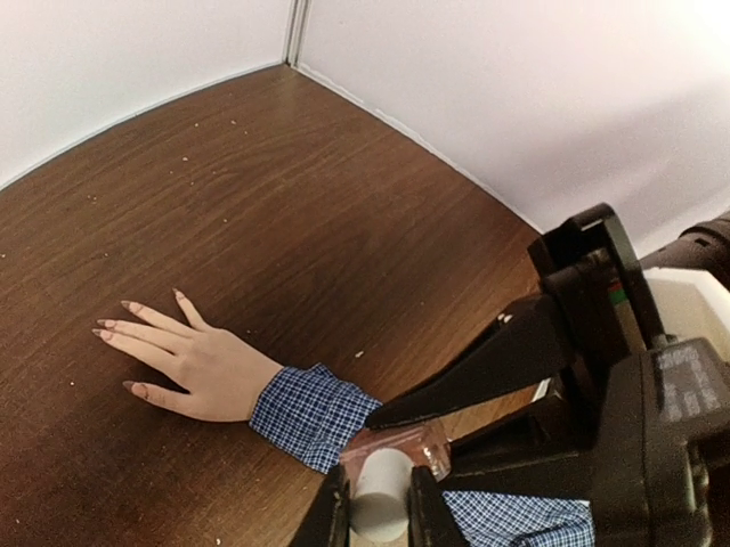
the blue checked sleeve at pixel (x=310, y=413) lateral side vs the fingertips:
left
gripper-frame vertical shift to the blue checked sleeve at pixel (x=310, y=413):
down 11.8 cm
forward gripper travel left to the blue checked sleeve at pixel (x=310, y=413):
15.1 cm
